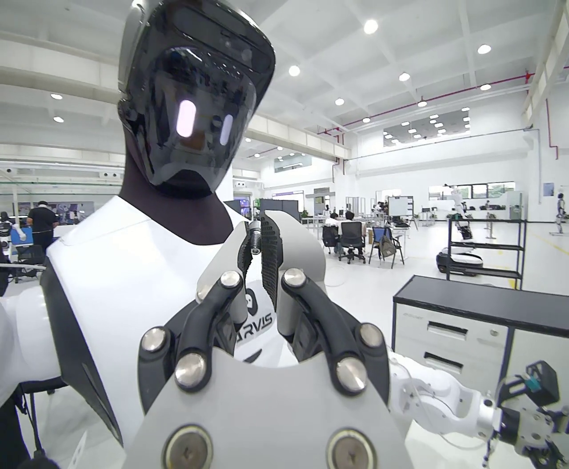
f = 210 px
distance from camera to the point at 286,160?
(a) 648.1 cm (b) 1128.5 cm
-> (a)
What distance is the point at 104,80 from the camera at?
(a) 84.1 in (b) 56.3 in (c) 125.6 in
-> (c)
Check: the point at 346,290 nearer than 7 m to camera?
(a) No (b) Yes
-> (b)
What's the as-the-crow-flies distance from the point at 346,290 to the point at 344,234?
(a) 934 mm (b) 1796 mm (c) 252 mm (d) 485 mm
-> (b)
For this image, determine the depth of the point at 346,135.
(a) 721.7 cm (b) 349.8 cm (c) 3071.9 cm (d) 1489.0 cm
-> (a)
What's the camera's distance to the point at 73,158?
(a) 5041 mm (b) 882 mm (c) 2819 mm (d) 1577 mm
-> (a)
